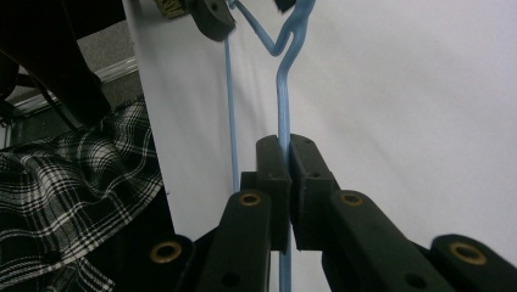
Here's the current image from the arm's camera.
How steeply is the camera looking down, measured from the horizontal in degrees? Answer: 63
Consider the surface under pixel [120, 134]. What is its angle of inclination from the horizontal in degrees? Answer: 20
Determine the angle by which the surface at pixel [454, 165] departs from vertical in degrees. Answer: 90
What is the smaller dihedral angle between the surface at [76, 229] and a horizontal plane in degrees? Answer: 16
